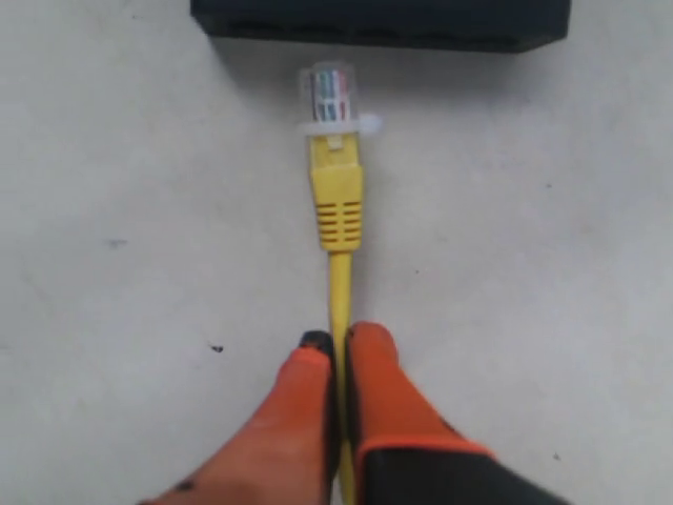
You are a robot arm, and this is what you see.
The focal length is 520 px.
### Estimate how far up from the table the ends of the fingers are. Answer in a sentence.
The drop is 27 mm.

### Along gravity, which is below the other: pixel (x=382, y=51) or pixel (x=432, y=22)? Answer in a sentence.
It's pixel (x=382, y=51).

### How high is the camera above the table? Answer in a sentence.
The camera is at 139 mm.

